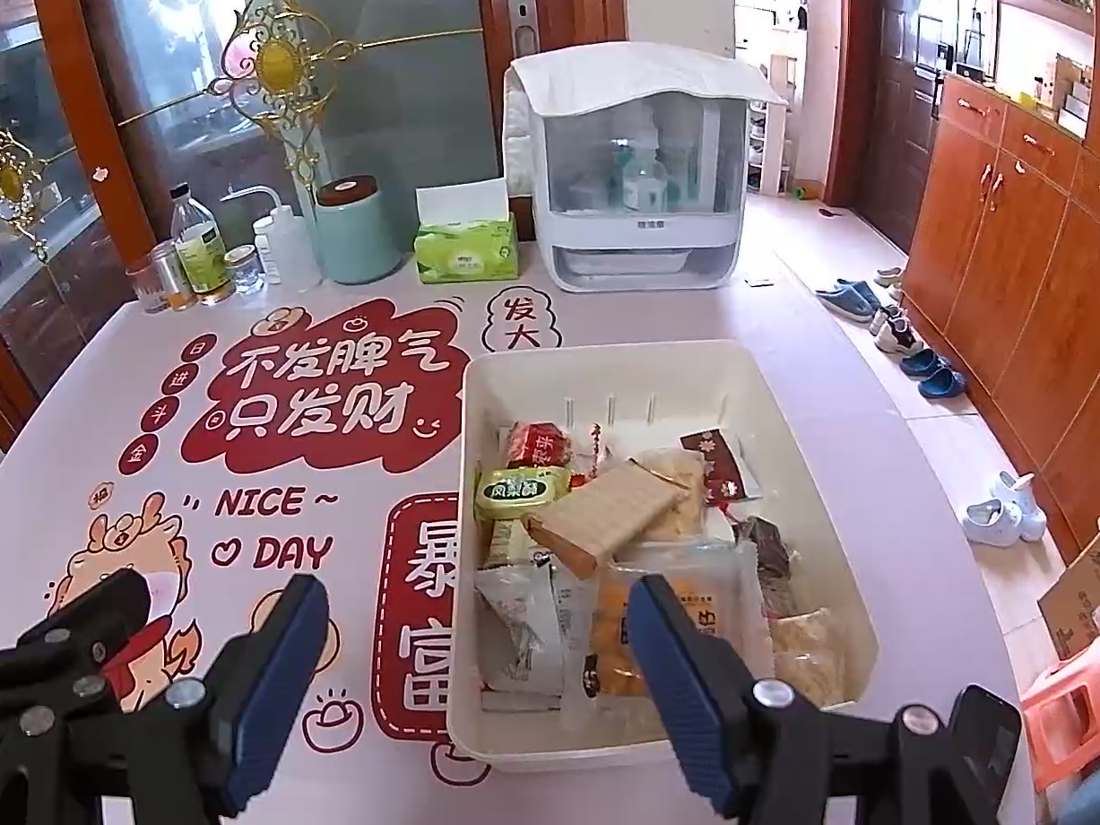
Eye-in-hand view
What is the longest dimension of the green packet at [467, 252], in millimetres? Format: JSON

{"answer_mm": 130}

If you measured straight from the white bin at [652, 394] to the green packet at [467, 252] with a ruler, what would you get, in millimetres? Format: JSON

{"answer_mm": 330}

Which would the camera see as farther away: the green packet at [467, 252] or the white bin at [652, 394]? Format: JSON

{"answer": "green packet"}

